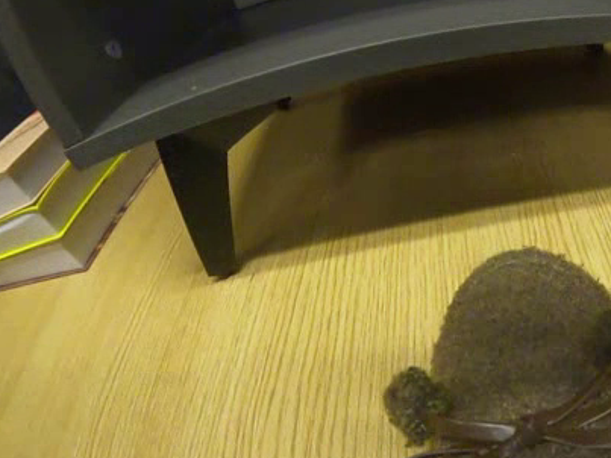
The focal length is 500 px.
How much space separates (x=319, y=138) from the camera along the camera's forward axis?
0.388 metres

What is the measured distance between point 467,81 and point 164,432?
1.233ft

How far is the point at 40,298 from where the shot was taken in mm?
369

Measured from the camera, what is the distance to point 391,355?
0.193 meters

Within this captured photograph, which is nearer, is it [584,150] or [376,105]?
[584,150]

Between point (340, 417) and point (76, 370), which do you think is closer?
point (340, 417)

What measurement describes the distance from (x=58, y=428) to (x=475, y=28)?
0.301m

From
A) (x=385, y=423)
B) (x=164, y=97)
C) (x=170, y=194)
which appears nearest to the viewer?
(x=385, y=423)

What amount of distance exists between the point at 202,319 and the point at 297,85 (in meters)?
0.148

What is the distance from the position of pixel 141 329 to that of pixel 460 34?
0.237 metres

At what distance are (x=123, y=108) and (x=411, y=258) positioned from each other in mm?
165

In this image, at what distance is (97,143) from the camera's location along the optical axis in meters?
0.204

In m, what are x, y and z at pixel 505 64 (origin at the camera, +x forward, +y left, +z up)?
(0.414, -0.172, 0.182)

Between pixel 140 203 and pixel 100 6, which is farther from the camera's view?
pixel 140 203

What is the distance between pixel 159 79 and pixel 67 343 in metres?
0.195

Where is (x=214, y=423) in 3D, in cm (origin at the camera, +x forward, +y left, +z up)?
(20.0, 4.4, -9.4)

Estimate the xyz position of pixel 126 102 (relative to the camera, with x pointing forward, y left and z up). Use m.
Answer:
(0.234, 0.093, 0.074)

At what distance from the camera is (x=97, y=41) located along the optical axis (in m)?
0.219

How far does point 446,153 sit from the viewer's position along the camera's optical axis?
1.006 feet

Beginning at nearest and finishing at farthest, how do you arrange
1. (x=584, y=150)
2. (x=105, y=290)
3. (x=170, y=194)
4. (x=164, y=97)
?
1. (x=164, y=97)
2. (x=584, y=150)
3. (x=105, y=290)
4. (x=170, y=194)

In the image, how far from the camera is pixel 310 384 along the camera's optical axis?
19.8 centimetres

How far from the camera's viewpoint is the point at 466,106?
0.356 meters

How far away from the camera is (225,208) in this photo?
0.878ft
